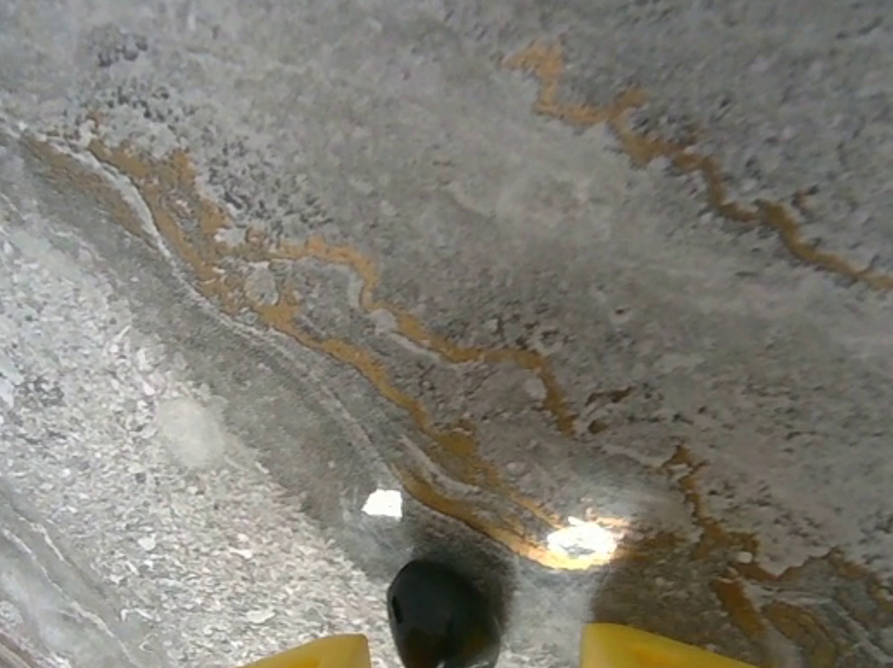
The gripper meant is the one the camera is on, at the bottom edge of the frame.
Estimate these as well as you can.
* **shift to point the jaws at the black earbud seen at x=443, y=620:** 0.004 m to the left, 0.007 m up.
